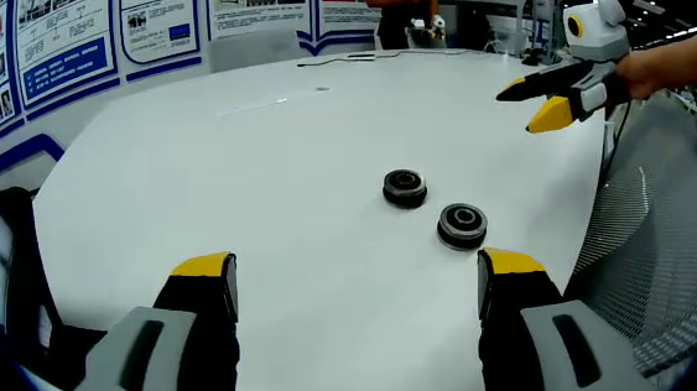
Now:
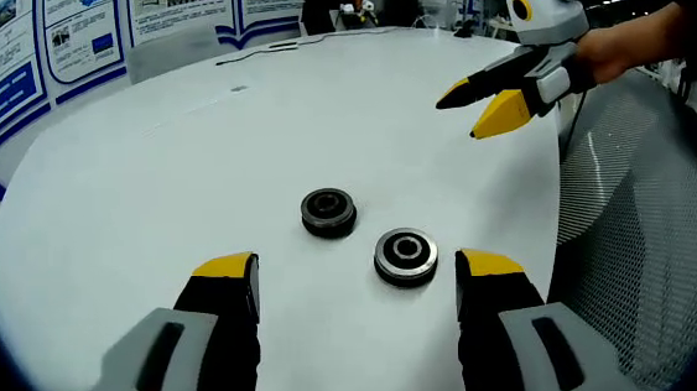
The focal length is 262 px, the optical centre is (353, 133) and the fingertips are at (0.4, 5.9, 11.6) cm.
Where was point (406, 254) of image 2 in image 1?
[464, 220]
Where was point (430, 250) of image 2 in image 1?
[481, 220]
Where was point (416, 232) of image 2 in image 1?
[471, 207]
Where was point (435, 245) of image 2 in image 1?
[485, 218]
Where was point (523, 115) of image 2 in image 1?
[567, 118]
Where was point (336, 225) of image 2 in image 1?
[410, 196]
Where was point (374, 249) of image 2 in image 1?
[439, 216]
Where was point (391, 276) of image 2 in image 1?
[452, 236]
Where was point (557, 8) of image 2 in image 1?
[604, 30]
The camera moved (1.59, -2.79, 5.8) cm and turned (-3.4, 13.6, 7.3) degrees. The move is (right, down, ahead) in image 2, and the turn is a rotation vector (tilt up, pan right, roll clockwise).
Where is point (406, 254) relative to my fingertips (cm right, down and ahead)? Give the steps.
Same point in image 1: (464, 220)
Lens distortion: significant, but it mostly cancels in the depth
Corrected for the turn = (464, 220) rotated by (3.4, -13.6, -7.3) degrees = (403, 188)
Parallax in y = 188 - 254 = -66 px
Pixels from centre = 188 - 133 = 55 px
Depth = (focal length × move down - pixels from centre × move ahead) / parallax = (262 × (-2.79) - 55 × 5.8) / (-66) = (-730.98 - 319) / (-66) = -1049.98 / (-66) = 15.9 cm
Right of the camera ≈ 3.6 cm
Down from the camera ≈ 8.0 cm
Offset = (right, down, depth) - fingertips = (3.6, 8.0, 15.9) - (0.4, 5.9, 11.6) = (3.2, 2.1, 4.3) cm
Is that point where the fingertips would close? no
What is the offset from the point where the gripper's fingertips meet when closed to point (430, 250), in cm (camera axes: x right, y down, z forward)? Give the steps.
Same point in image 1: (481, 220)
Lens distortion: significant, but it mostly cancels in the depth
Corrected for the turn = (481, 220) rotated by (3.4, -13.6, -7.3) degrees = (417, 185)
Parallax in y = 185 - 250 = -65 px
Pixels from centre = 185 - 133 = 52 px
Depth = (focal length × move down - pixels from centre × move ahead) / parallax = (262 × (-2.79) - 52 × 5.8) / (-65) = (-730.98 - 301.6) / (-65) = -1032.58 / (-65) = 15.9 cm
Right of the camera ≈ 5.2 cm
Down from the camera ≈ 7.8 cm
Offset = (right, down, depth) - fingertips = (5.2, 7.8, 15.9) - (0.4, 5.9, 11.6) = (4.8, 1.9, 4.3) cm
Is that point where the fingertips would close? no
